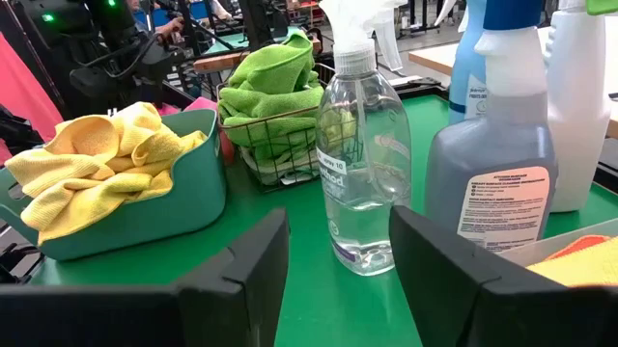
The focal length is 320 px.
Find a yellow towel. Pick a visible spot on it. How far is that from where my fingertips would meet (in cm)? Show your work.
Where the fingertips would meet: pixel (337, 225), depth: about 10.9 cm
Yellow towel: pixel (101, 165), depth: about 37.1 cm
Ahead = object depth - fingertip depth = 37.1 - 10.9 = 26.2 cm
Right of the fingertips: about -25.5 cm
Down from the fingertips: about -2.7 cm
Straight-line distance = sqrt(ahead^2 + right^2 + down^2) = sqrt(26.2^2 + (-25.5)^2 + (-2.7)^2) = 36.7 cm
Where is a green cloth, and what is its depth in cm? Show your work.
Location: (275, 88)
Edge pixels: (257, 51), (289, 158)
Apparent size = sqrt((289 - 257)^2 + (158 - 51)^2) = 112 px
True size: about 15.5 cm
Depth = focal length * true size / apparent size = 320 * 15.5 / 112 = 44.3 cm
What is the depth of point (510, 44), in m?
0.215
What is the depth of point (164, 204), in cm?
39.1
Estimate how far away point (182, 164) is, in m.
0.373
